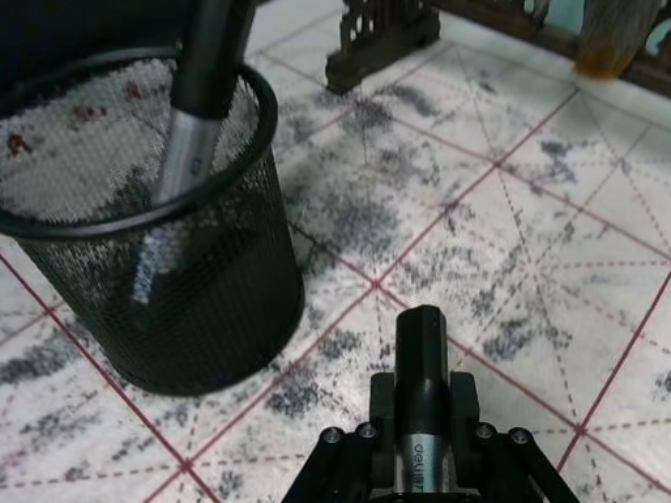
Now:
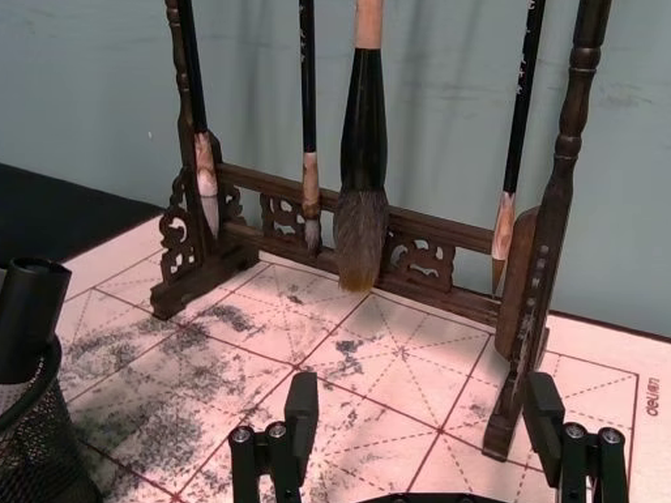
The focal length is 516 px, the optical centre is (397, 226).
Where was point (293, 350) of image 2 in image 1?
[491, 145]
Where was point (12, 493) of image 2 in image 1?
[237, 254]
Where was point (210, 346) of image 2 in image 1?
[394, 129]
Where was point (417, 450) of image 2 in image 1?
[650, 280]
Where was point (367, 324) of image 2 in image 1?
[576, 126]
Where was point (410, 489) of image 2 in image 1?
[645, 324]
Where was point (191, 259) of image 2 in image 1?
[371, 25]
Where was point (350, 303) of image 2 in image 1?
[553, 100]
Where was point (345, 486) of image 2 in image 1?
[567, 306]
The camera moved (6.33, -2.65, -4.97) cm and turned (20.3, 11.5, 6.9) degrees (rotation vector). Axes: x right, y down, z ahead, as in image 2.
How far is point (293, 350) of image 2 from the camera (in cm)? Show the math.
In image 1: (491, 145)
Lens distortion: small
With the camera's turn undone = (491, 145) rotated by (-20.3, -11.5, -6.9) degrees = (387, 325)
Shift in x = 387 - 293 = 94 px
Pixels from centre = 387 - 397 = -10 px
Depth = (focal length × move right - pixels from centre × move ahead) / shift = (516 × 6.33 - (-10) × (-4.97)) / 94 = (3266.28 - 49.7) / 94 = 3216.58 / 94 = 34.2 cm
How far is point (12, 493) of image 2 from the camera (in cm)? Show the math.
In image 1: (237, 254)
Lens distortion: small
With the camera's turn undone = (237, 254) rotated by (-20.3, -11.5, -6.9) degrees = (108, 493)
Shift in x = 108 - 12 = 96 px
Pixels from centre = 108 - 397 = -289 px
Depth = (focal length × move right - pixels from centre × move ahead) / shift = (516 × 6.33 - (-289) × (-4.97)) / 96 = (3266.28 - 1436.33) / 96 = 1829.95 / 96 = 19.1 cm
